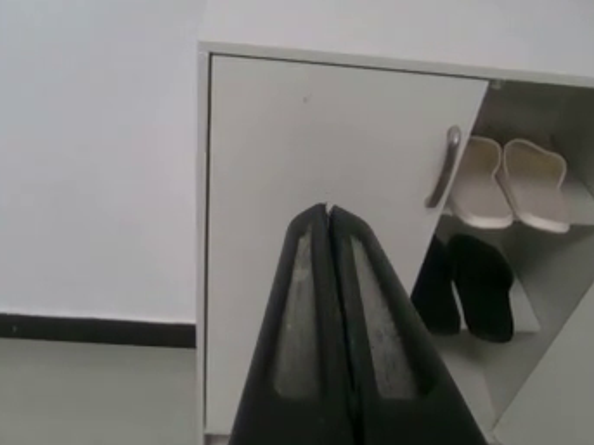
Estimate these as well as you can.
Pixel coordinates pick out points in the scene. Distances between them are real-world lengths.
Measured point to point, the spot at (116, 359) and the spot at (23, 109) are 0.44 m apart.
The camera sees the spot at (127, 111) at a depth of 0.70 m.
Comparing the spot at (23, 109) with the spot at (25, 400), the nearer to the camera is the spot at (23, 109).
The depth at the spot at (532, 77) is 0.43 m.
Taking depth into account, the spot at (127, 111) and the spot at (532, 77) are 0.47 m apart.
